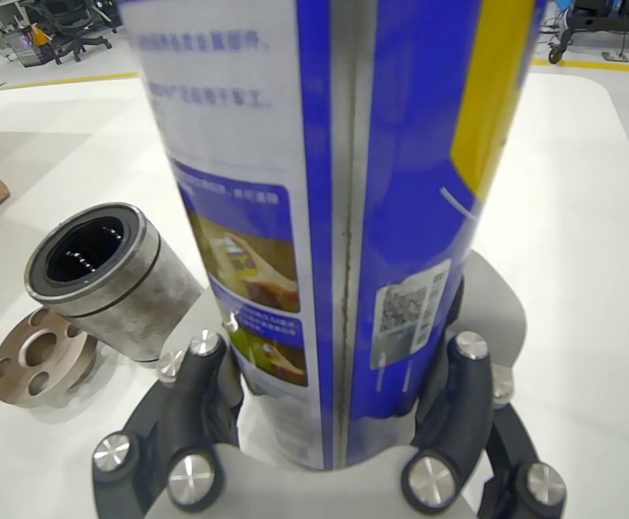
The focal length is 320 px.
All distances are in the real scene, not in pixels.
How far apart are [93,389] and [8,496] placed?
58mm

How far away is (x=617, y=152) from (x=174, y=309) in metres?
0.295

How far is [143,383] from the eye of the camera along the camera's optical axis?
16.1cm

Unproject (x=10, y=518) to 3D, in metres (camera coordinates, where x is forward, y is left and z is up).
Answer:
(0.129, 0.138, -0.117)

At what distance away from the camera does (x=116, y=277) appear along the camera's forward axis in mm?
117

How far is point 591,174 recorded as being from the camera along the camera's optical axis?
0.192 meters

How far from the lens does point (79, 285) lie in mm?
115

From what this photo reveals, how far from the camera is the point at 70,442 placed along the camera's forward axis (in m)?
0.147

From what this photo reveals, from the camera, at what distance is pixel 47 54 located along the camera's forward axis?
3.631m

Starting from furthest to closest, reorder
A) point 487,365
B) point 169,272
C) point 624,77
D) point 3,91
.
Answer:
point 624,77 → point 3,91 → point 169,272 → point 487,365

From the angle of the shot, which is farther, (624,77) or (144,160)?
(624,77)

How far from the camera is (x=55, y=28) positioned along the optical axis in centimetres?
348.7

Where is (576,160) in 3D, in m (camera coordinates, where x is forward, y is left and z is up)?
(0.202, -0.176, 0.067)

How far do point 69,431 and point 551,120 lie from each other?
369mm

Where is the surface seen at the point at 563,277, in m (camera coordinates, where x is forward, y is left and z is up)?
(0.154, -0.126, -0.009)

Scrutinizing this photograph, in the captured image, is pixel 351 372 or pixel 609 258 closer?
pixel 351 372

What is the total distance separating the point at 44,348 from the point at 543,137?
34.6 centimetres

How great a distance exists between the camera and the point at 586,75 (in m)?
1.432

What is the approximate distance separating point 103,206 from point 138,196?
0.137 meters

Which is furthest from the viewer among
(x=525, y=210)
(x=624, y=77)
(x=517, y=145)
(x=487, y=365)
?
(x=624, y=77)

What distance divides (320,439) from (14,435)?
0.569ft

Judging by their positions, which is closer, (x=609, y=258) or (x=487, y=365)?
(x=487, y=365)

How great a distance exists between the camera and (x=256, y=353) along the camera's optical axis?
7.6 centimetres
